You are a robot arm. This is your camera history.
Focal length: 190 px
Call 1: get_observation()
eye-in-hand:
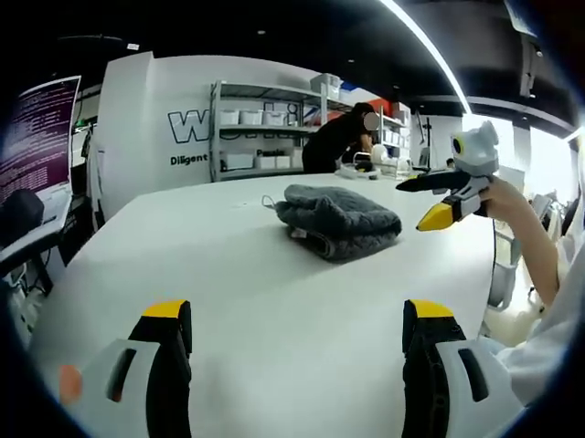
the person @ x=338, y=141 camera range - 1.77 metres
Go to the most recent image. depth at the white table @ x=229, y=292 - 0.20 metres
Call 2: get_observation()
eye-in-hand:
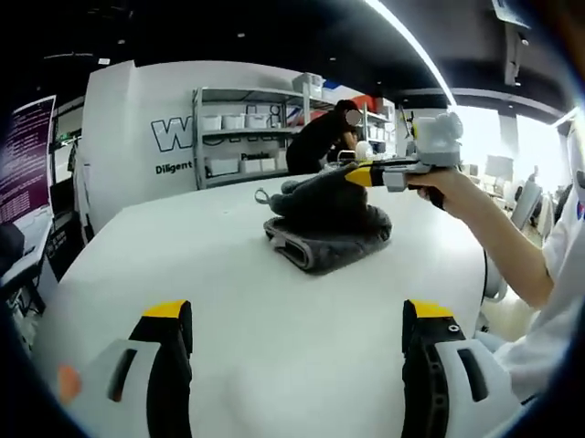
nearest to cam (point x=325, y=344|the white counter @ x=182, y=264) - point x=325, y=344
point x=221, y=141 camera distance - 2.51 metres
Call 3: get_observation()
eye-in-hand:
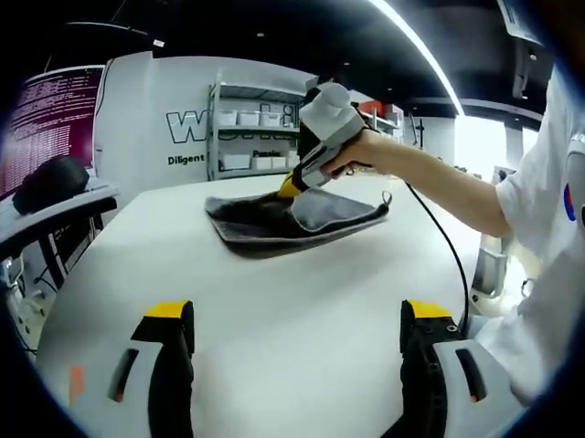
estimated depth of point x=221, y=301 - 0.17 metres
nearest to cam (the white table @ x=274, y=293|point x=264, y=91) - the white table @ x=274, y=293
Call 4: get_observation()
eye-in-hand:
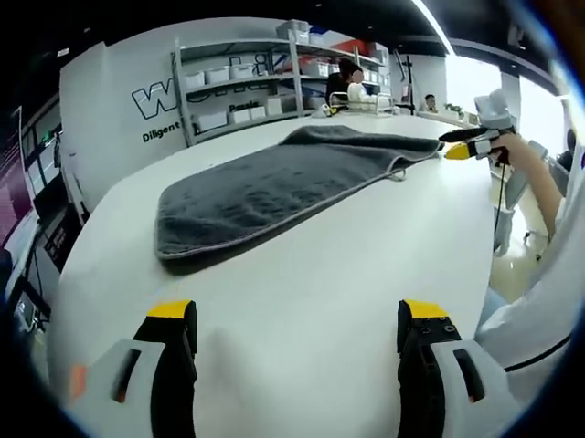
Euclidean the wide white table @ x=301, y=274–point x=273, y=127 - 0.95 metres
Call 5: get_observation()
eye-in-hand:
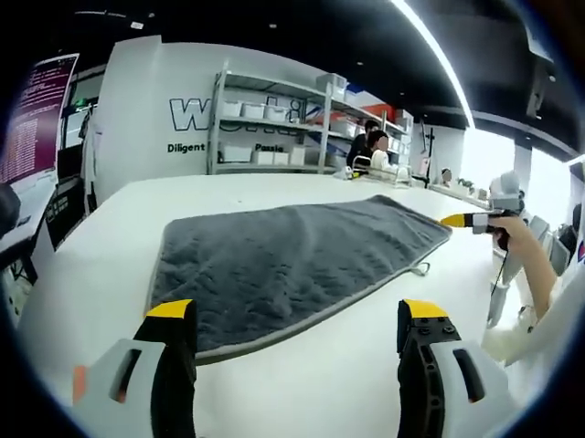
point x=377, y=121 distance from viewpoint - 3.45 metres
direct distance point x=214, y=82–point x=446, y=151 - 6.30 metres
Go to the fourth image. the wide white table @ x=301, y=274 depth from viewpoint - 0.16 metres
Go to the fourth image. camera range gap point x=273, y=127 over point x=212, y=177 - 0.56 metres
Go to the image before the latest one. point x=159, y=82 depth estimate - 1.54 metres
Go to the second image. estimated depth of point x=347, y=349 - 0.14 metres
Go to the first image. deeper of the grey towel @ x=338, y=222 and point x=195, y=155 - point x=195, y=155
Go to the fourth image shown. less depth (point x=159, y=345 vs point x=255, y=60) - point x=159, y=345
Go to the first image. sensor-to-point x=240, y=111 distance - 2.14 metres
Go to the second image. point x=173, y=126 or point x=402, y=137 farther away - point x=402, y=137
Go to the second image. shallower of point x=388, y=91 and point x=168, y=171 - point x=168, y=171
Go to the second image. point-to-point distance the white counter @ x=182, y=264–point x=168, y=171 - 2.53 metres
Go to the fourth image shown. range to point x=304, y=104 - 2.45 metres
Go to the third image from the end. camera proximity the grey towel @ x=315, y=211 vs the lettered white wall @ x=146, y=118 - the grey towel
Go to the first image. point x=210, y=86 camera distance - 2.11 metres
